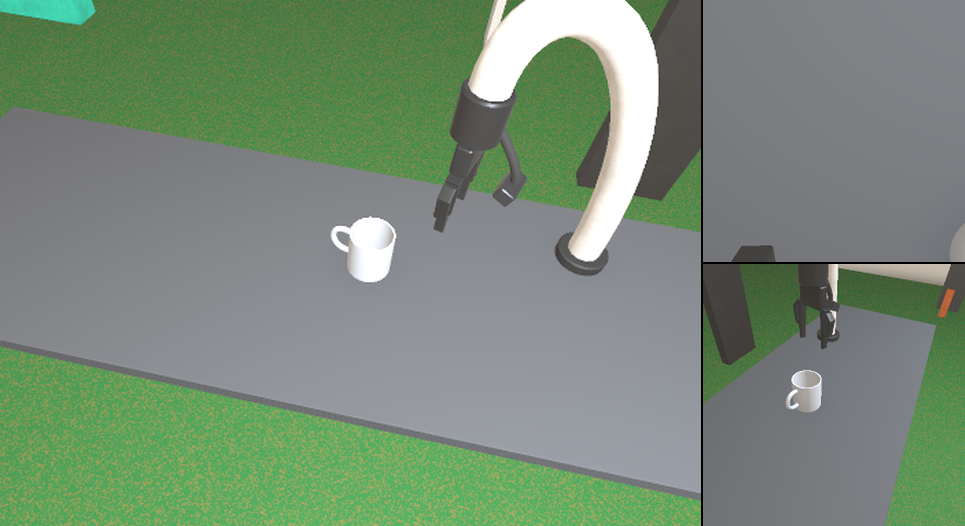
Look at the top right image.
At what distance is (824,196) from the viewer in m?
0.220

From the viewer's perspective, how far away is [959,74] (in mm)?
184

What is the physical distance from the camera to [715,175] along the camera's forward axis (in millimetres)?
223

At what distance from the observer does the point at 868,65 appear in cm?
18.8

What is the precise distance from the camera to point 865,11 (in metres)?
0.179

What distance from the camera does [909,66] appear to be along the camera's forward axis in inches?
7.31

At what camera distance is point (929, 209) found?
0.215 meters
